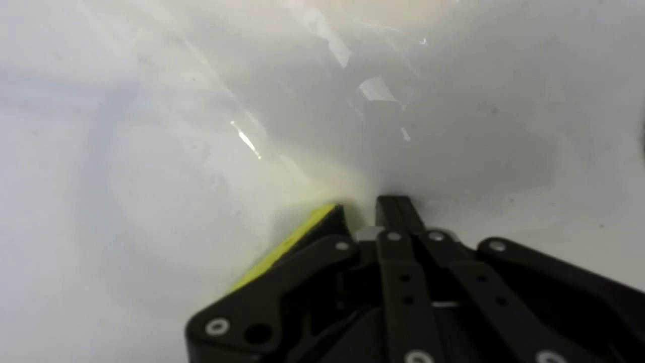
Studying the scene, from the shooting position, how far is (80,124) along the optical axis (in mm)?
170

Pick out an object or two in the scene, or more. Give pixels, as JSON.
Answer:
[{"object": "yellow-and-black block", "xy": [290, 242]}]

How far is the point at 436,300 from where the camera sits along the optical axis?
110 mm

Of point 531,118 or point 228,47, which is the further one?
point 228,47

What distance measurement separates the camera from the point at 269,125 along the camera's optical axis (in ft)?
0.57

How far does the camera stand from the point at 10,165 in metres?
0.18

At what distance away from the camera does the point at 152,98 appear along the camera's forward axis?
6.67 inches

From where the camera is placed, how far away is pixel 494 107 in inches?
5.70

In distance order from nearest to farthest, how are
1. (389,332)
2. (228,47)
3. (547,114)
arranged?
1. (389,332)
2. (547,114)
3. (228,47)

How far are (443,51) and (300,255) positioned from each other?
3.69 inches

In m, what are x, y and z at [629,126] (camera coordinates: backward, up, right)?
(-0.135, 0.020, 0.111)

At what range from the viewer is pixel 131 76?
0.548ft

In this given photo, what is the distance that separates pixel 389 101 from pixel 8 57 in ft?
0.54

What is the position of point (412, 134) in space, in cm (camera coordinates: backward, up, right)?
(-15.9, 2.1, 3.8)

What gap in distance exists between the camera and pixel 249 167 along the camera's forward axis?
7.01 inches

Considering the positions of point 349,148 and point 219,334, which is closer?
point 219,334

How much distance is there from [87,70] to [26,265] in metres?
0.11

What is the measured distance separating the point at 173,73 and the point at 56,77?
0.05 metres
